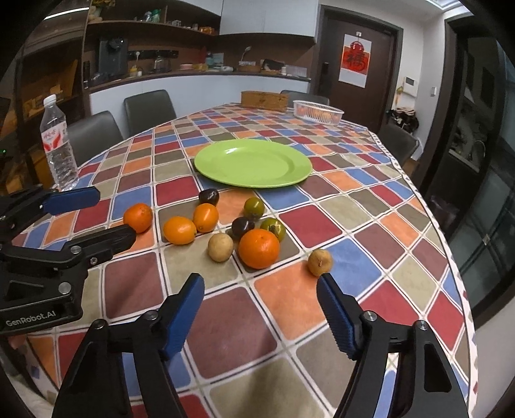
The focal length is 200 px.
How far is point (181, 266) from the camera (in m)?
0.190
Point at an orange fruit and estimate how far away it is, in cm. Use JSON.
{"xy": [258, 249], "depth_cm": 18.1}
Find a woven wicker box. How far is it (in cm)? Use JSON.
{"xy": [251, 99], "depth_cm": 93.1}
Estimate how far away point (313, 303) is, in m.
0.172
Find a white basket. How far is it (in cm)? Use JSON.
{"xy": [308, 111], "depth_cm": 81.7}
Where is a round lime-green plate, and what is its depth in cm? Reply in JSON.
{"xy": [244, 163], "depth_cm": 37.1}
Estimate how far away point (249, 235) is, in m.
0.190
